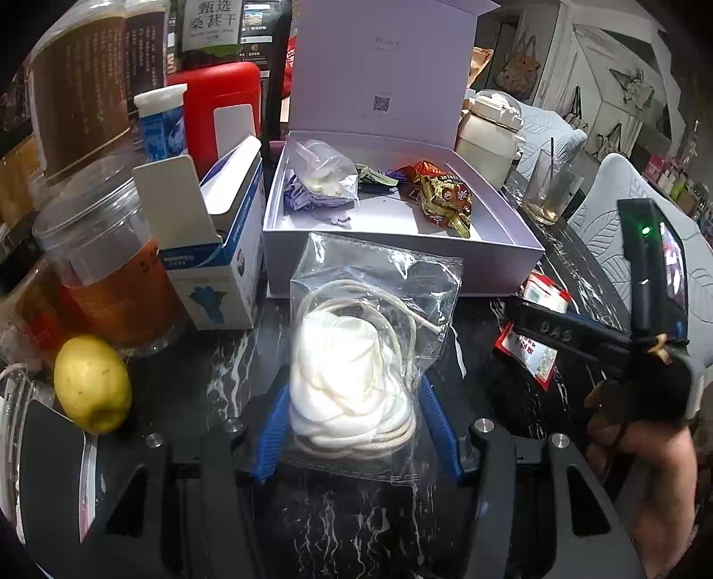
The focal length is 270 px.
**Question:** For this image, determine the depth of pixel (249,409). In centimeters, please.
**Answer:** Approx. 8.2 centimeters

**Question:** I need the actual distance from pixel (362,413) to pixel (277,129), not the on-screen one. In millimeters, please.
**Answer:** Approx. 358 millimeters

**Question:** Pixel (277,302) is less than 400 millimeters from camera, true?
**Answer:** Yes

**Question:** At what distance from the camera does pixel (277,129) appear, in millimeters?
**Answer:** Approx. 302 millimeters

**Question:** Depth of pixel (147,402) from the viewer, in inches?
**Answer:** Approx. 4.9 inches

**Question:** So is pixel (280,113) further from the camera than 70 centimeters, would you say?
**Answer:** No

